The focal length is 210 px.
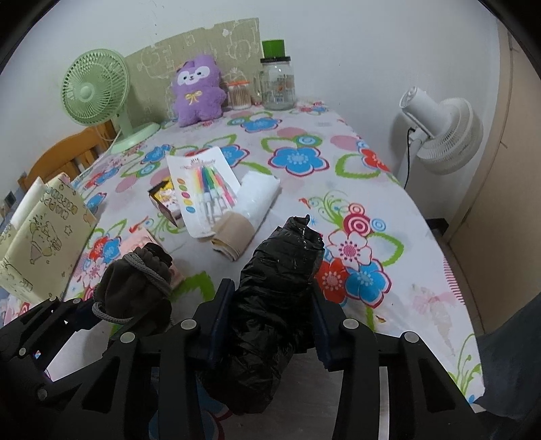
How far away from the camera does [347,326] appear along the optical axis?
73 mm

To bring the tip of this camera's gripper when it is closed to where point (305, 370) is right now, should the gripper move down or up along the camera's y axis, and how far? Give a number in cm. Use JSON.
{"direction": "down", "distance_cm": 5.0}

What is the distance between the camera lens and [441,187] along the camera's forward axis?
790mm

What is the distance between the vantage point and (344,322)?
0.075 metres

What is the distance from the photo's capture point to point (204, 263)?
0.171 m

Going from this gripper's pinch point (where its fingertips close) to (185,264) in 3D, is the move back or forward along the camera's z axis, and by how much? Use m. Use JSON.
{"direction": "forward", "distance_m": 0.044}

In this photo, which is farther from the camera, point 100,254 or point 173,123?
point 173,123

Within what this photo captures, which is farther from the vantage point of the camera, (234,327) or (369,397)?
(234,327)

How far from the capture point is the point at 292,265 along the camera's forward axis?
0.335 feet

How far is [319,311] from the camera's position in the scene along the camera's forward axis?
89mm

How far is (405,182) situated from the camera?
58.3 centimetres

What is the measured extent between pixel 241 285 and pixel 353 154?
0.260m

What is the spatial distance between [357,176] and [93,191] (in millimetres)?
480

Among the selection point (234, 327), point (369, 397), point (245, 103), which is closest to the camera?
point (369, 397)

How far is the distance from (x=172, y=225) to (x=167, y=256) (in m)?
0.078

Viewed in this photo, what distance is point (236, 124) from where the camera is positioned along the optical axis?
1.328 feet

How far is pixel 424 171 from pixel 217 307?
3.366ft

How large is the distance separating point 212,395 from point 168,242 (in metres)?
0.157

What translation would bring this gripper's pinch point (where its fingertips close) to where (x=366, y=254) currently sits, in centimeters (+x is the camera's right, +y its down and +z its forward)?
(8.1, -1.8, 3.1)

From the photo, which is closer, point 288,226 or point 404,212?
point 288,226

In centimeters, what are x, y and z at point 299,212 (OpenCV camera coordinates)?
(3.0, -1.9, 20.1)

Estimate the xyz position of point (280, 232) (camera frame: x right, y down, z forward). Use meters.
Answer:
(0.007, 0.000, 0.118)

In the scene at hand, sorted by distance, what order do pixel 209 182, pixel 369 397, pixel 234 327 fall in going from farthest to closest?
pixel 209 182 > pixel 234 327 > pixel 369 397

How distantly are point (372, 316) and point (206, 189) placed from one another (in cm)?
18.2

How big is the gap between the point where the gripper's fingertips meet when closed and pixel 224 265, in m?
0.055

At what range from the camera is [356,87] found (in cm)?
49.9

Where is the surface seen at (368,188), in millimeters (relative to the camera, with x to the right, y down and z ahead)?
(115, -51, 218)
